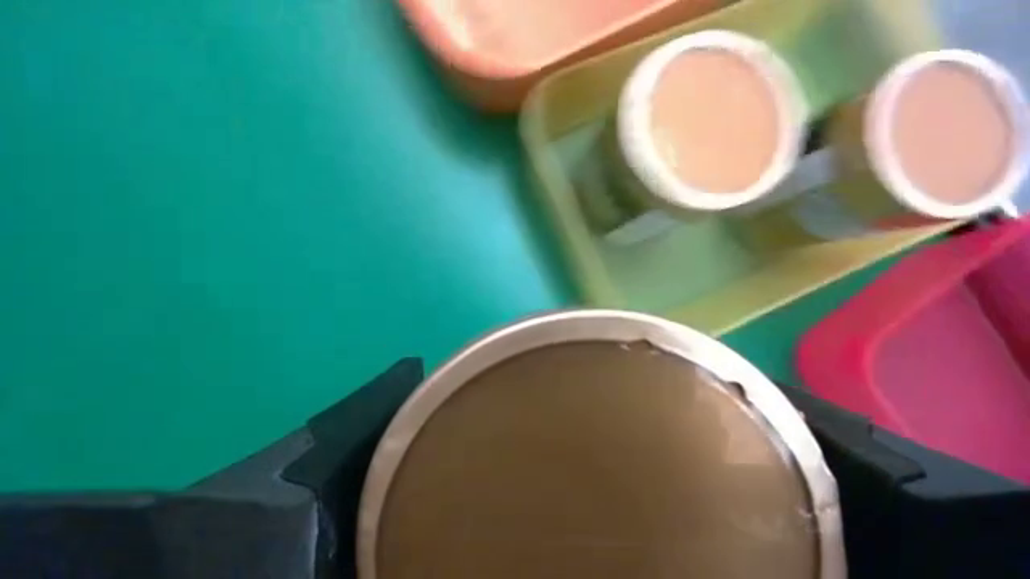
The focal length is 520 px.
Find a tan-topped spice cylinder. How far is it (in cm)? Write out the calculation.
Location: (699, 145)
Endpoints: (658, 48), (713, 213)
Apparent span = sqrt((713 - 658)^2 + (213 - 48)^2) = 174 px
True span: about 5.7 cm
Distance = focal length * true span / apparent span = 520 * 5.7 / 174 = 17.0 cm
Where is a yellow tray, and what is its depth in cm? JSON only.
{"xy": [684, 275], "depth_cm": 28.1}
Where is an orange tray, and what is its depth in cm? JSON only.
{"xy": [502, 41], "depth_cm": 27.7}
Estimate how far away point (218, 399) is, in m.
0.261
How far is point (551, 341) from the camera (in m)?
0.074
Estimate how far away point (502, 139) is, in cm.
28.1
